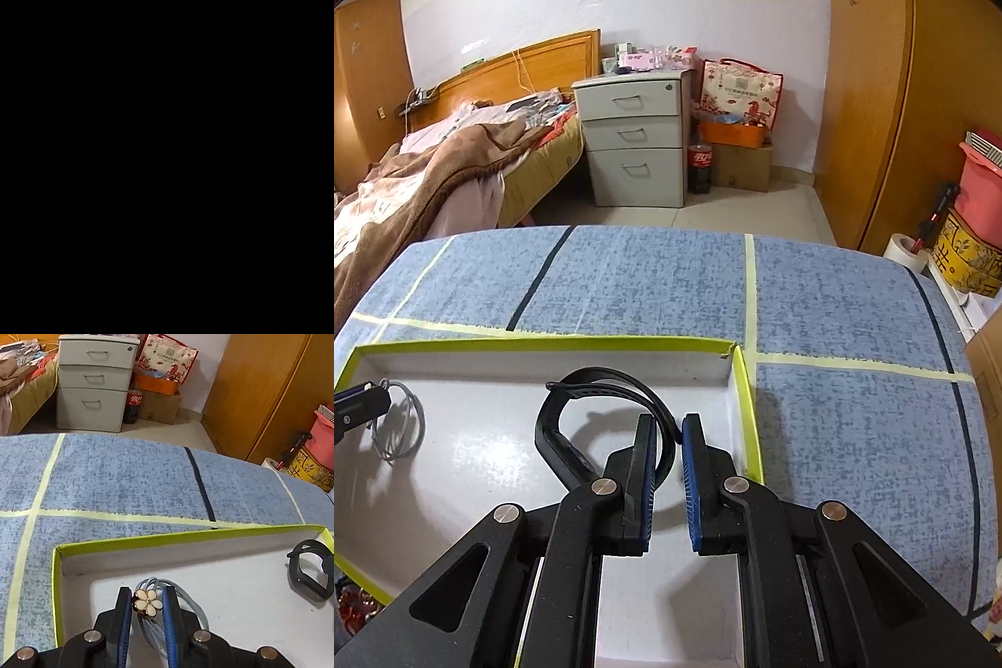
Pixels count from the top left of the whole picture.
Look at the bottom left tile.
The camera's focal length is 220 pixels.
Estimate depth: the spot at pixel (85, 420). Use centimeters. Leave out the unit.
115.5

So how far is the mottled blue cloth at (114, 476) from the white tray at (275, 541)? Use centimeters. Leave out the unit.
16.5

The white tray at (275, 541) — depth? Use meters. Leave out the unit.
0.188

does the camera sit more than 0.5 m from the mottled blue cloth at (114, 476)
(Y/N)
N

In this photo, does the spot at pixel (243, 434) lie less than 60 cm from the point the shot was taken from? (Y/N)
N

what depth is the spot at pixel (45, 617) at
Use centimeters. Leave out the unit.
10.4

